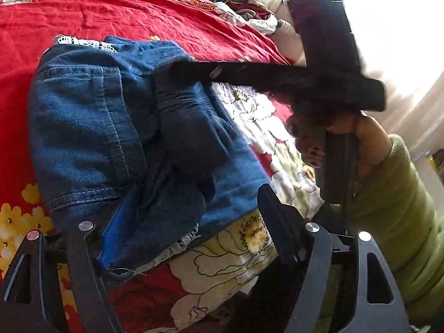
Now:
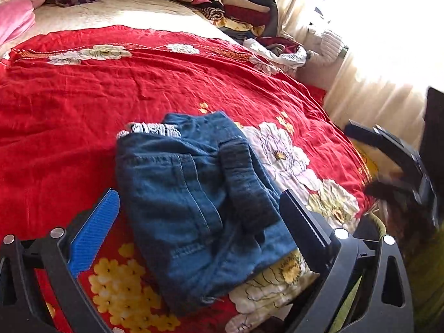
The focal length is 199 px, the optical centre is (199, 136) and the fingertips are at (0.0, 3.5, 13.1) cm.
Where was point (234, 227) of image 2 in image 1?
[162, 169]
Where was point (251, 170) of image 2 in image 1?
[192, 93]
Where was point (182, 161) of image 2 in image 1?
[105, 74]
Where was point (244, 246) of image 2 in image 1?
[179, 197]
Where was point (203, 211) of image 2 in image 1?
[122, 141]
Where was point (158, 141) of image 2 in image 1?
[82, 51]
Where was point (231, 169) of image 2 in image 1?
[166, 92]
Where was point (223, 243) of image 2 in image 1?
[148, 191]
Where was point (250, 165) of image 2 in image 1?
[192, 87]
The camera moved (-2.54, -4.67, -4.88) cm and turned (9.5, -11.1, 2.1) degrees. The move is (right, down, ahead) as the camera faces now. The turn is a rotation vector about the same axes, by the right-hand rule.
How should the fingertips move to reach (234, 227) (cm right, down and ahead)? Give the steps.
In image 1: (162, 169)
Lens distortion: too large to triangulate
Depth: about 16.0 cm
Right of the camera: about 3.0 cm
Down from the camera: about 8.0 cm
From the fingertips = (right, down, depth) - fingertips = (3.0, 8.0, 16.0) - (0.0, 3.5, 13.1) = (3.0, 4.5, 2.9) cm
Is that point where the fingertips would close? no
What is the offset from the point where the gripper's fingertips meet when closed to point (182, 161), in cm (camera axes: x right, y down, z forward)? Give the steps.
In image 1: (105, 74)
Lens distortion: too large to triangulate
Depth: about 19.3 cm
Right of the camera = (x - centre x) * depth / focal length = (182 - 199) * 19.3 / 199 = -1.6 cm
Down from the camera = (y - centre y) * depth / focal length = (161 - 136) * 19.3 / 199 = 2.4 cm
From the fingertips = (right, down, depth) - fingertips = (-1.6, 2.4, 19.3) - (0.0, 3.5, 13.1) = (-1.6, -1.1, 6.2) cm
Is that point where the fingertips would close? no
